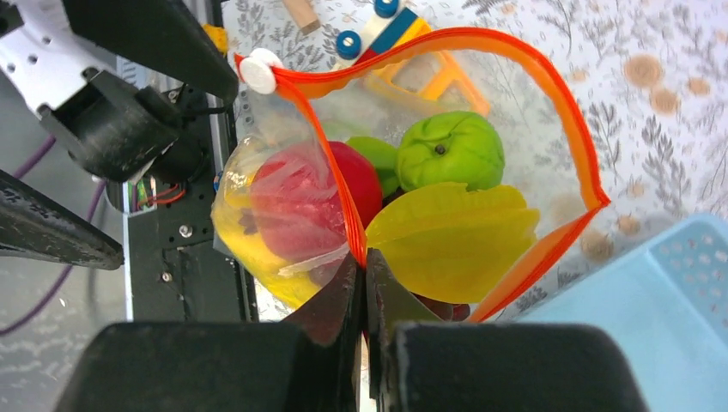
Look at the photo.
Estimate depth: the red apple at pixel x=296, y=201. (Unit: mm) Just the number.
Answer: 168
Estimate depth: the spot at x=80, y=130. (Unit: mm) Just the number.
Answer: 292
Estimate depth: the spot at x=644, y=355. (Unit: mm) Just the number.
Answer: 335
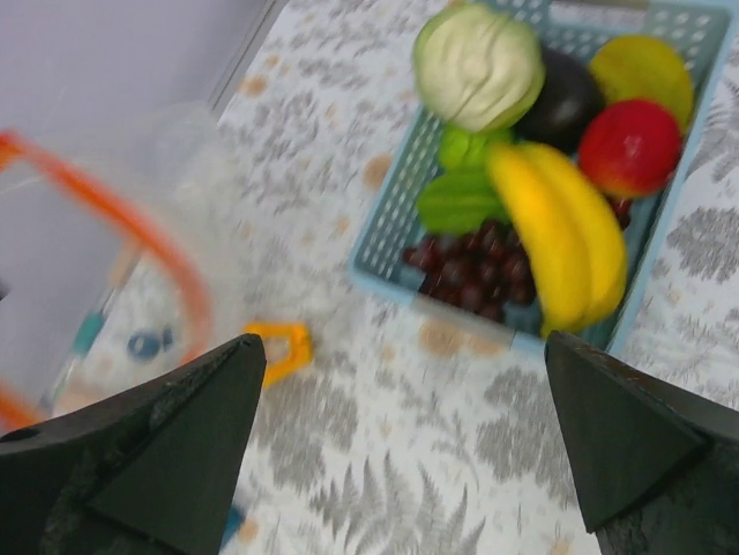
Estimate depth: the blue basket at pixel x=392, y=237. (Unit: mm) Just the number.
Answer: 433
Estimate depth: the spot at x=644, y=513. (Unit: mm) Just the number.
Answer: 85
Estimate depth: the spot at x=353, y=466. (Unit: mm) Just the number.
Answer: 437
